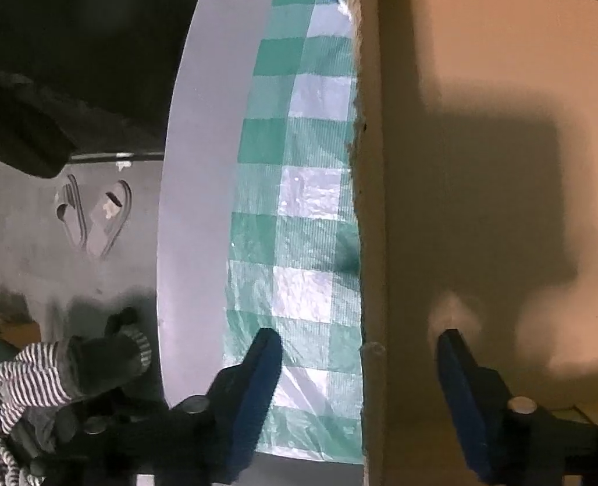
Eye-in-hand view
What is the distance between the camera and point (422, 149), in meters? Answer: About 0.187 m from the camera.
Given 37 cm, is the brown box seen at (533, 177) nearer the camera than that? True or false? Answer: True.
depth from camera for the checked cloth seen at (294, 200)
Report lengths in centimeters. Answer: Depth: 20.9 cm.
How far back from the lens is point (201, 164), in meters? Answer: I'd estimate 0.226 m.
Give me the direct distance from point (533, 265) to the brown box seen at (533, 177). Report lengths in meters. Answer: Around 0.051 m, point to point.
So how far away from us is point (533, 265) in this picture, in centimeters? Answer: Approximately 17.0 cm.
